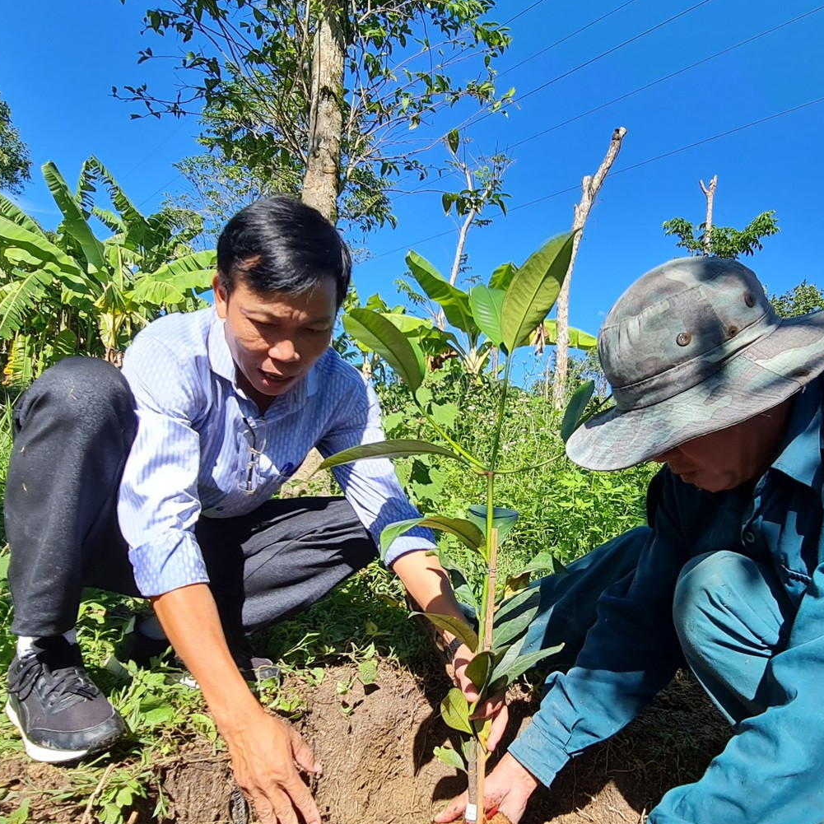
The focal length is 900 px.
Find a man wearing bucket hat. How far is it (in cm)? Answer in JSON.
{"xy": [793, 632], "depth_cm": 101.3}
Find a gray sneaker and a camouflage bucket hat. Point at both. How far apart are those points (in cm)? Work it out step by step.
Gray sneaker: pixel (58, 705), depth ≈ 135.0 cm
Camouflage bucket hat: pixel (699, 359), depth ≈ 105.4 cm
Offset in the image plane ≈ 100.9 cm
Depth offset = 135.0 − 105.4 = 29.6 cm
Straight-line distance = √(offset in the image plane² + depth offset²) = √(100.9² + 29.6²) = 105.2 cm
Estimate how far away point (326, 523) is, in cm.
171.4
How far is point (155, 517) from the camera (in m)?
1.286
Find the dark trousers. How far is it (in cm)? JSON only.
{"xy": [95, 547], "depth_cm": 150.1}
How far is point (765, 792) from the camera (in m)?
0.966
